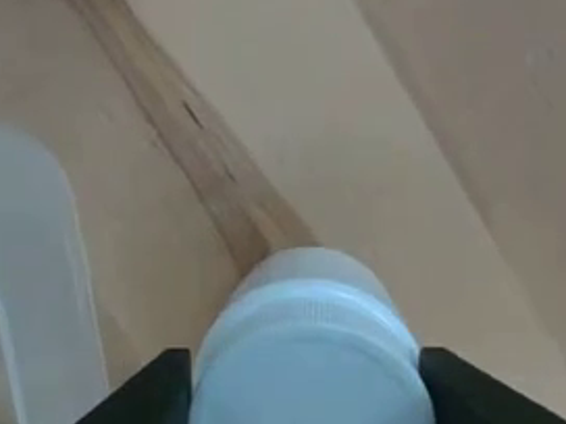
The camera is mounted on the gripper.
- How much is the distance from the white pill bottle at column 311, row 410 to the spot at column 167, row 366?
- Roughly 0.023m.
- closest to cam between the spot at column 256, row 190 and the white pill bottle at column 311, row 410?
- The white pill bottle at column 311, row 410.
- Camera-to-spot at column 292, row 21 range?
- Roughly 0.169m.
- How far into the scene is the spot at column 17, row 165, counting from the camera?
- Roughly 0.170m.
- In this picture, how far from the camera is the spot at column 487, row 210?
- Roughly 0.172m.
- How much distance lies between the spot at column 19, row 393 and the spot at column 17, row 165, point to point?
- Roughly 0.058m.
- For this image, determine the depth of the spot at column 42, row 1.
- Roughly 0.173m.
